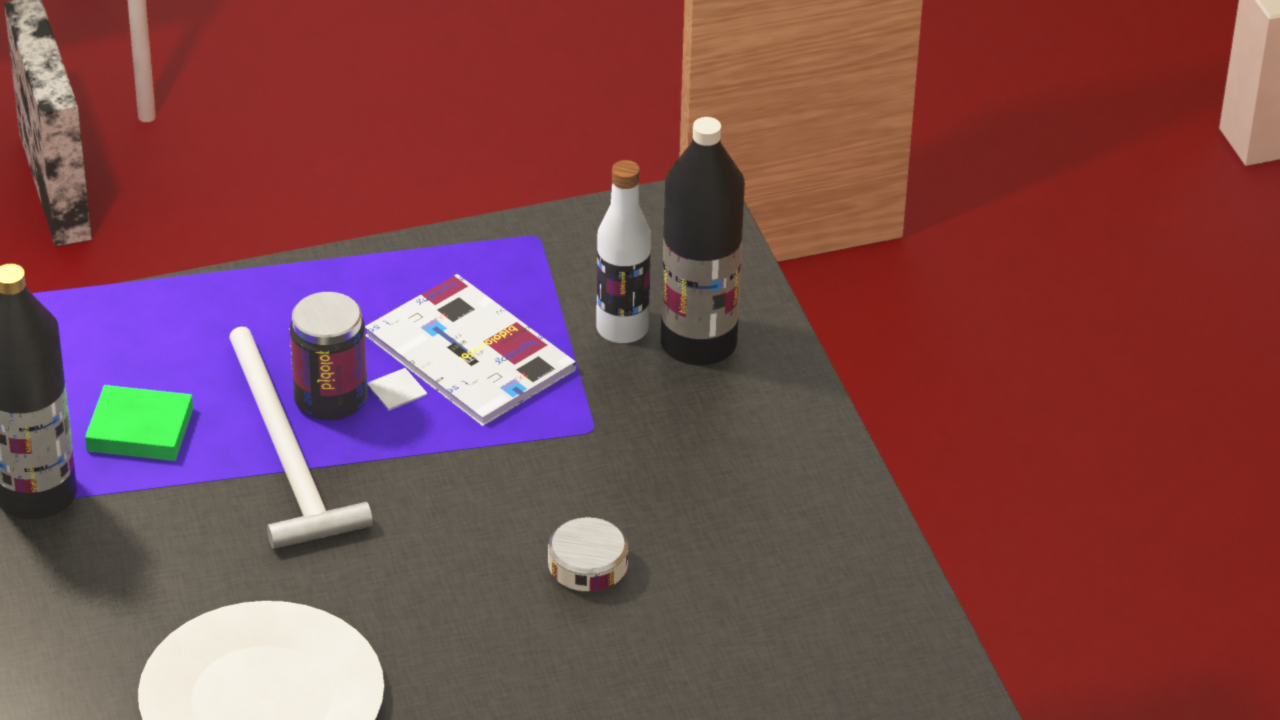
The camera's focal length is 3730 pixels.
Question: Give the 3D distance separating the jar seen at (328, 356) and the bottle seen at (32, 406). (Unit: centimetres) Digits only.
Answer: 34

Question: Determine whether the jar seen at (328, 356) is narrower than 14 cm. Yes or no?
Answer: yes

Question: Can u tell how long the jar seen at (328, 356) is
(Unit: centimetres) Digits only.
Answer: 14

